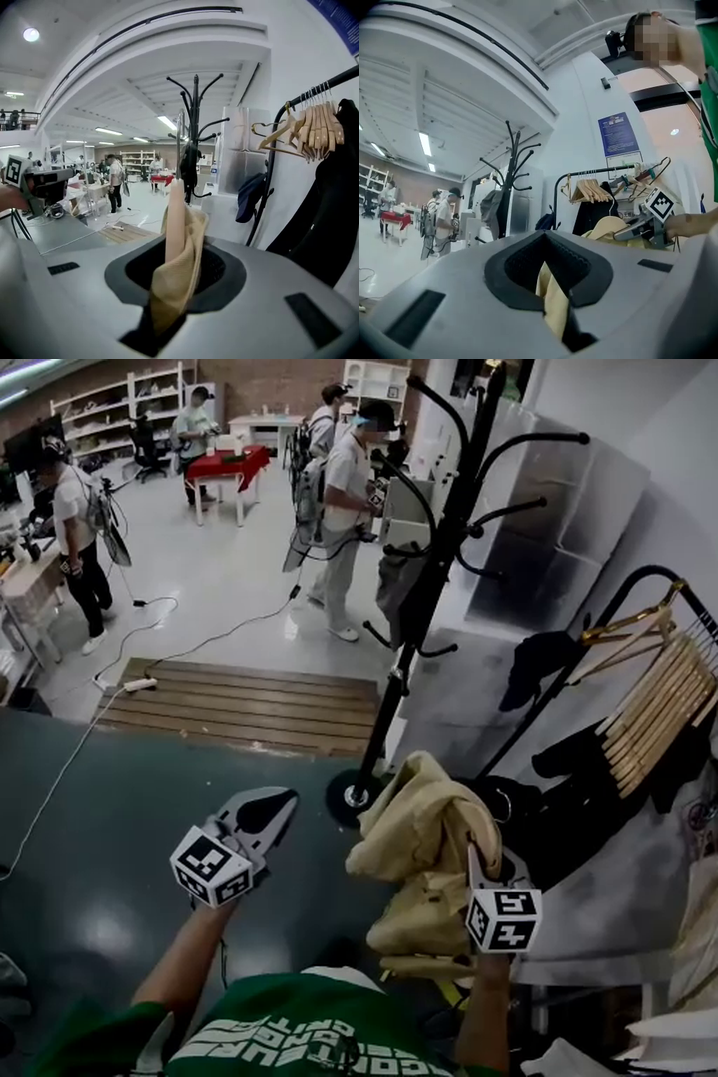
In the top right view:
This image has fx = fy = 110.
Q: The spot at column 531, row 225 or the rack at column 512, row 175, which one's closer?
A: It's the rack at column 512, row 175.
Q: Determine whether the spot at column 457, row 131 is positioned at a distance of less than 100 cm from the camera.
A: no
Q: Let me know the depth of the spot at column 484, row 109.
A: 139.3 cm.
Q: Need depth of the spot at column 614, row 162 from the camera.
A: Close to 77.7 cm.
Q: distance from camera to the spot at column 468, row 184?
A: Maybe 470.8 cm.
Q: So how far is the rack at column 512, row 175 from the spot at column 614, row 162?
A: It's about 82.2 cm.
